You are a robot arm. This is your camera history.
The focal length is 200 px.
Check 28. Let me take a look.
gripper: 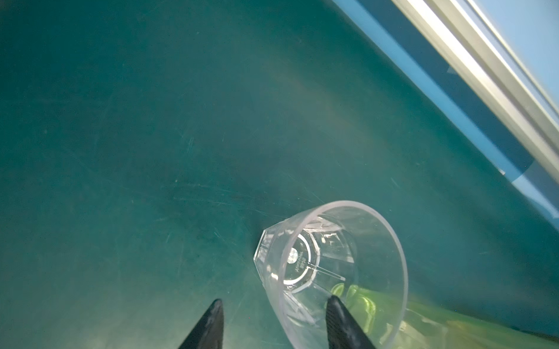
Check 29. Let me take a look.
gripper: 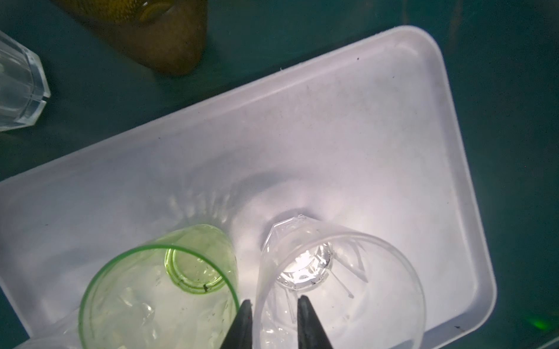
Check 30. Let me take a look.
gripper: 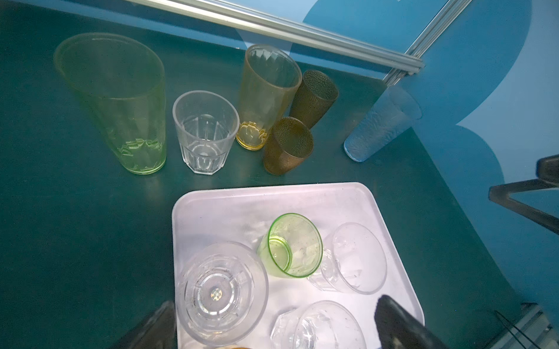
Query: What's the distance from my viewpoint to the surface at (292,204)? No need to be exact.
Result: ~14 inches
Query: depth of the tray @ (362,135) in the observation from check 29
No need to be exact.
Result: ~7 inches
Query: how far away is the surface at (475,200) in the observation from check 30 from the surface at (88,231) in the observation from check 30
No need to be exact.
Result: ~32 inches
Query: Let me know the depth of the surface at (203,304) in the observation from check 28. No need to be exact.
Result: ~6 inches
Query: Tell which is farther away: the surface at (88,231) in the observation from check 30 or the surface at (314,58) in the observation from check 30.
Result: The surface at (314,58) in the observation from check 30
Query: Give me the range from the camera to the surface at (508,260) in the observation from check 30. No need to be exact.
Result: ~19 inches
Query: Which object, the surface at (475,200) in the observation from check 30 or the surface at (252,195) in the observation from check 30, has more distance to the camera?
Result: The surface at (475,200) in the observation from check 30
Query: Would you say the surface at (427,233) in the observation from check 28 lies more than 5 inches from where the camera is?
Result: Yes
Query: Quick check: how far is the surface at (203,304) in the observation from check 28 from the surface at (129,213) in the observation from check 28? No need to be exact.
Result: ~4 inches
